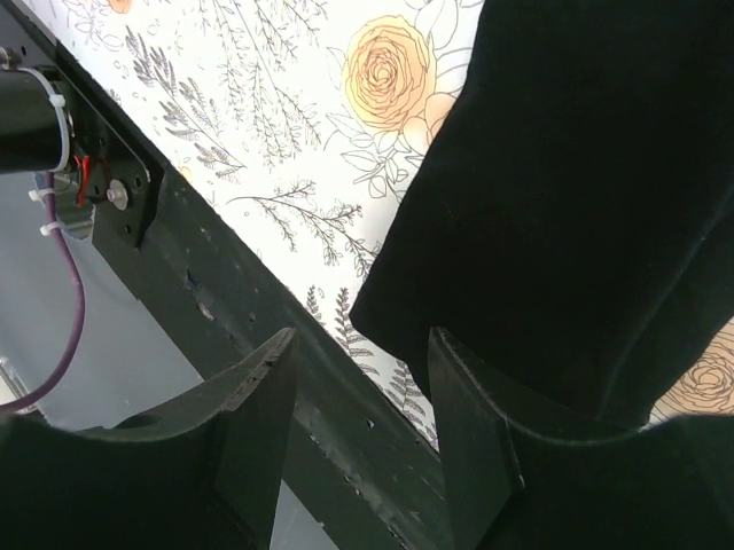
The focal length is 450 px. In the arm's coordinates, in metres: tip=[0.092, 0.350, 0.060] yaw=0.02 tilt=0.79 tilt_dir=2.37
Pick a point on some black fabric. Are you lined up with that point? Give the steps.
Black fabric: at (559, 235)
Spot straight below the gripper: (422, 301)
Error right in the picture: about 0.048 m
Error up in the picture: about 0.033 m
Picture right, in the arm's axes = (cos(yaw), sin(yaw)) = (cos(0.02), sin(0.02)) = (1.000, 0.020)
Picture up, in the arm's axes = (-sin(yaw), cos(yaw)) = (-0.020, 1.000)
Move = error right * picture right + error up * picture up = 0.048 * (1.000, 0.020) + 0.033 * (-0.020, 1.000) = (0.047, 0.034) m
Target = tip + move = (0.092, 0.350) + (0.047, 0.034) = (0.139, 0.384) m
Distance to move = sqrt(0.047^2 + 0.034^2) = 0.058 m
Lined up (within 0.02 m)? 0.058 >= 0.02, so no
